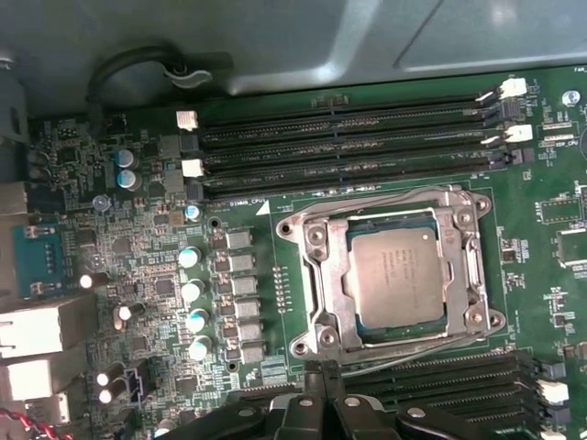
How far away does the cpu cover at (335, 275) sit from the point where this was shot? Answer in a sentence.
Seen from the camera, the cpu cover at (335, 275) lies at a depth of 162 millimeters.

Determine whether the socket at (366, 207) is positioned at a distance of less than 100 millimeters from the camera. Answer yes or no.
no

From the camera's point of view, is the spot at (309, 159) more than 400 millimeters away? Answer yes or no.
no

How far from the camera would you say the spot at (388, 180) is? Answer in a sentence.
The picture puts the spot at (388, 180) at a depth of 169 millimeters.

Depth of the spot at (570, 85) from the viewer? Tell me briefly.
The depth at the spot at (570, 85) is 177 millimeters.

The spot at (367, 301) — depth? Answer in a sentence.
The distance between the lens and the spot at (367, 301) is 162 millimeters.

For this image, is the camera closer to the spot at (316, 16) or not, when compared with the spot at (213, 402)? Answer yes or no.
yes

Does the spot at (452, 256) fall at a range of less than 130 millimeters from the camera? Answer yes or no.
no

